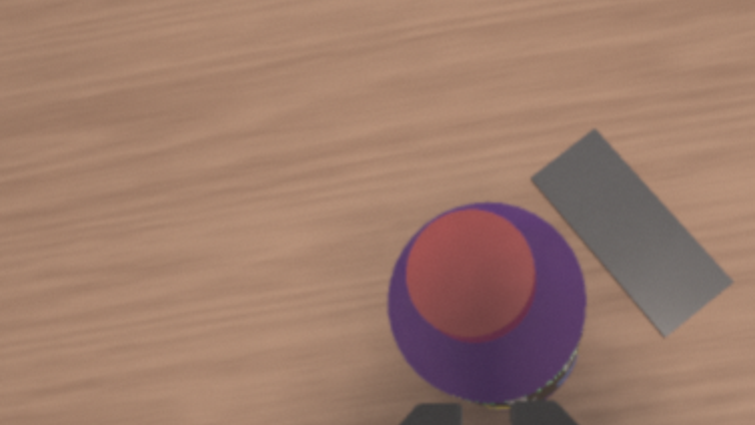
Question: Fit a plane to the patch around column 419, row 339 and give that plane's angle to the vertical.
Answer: 30 deg

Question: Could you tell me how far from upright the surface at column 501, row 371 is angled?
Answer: 30 deg

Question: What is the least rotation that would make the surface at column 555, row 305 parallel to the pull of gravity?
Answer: 30 deg

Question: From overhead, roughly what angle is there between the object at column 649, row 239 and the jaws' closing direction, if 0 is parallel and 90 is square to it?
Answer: 54 deg

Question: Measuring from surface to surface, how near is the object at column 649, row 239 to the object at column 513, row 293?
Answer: 18 millimeters

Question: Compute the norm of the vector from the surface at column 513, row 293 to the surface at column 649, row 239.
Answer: 138 millimeters

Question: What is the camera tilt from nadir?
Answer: 20 deg

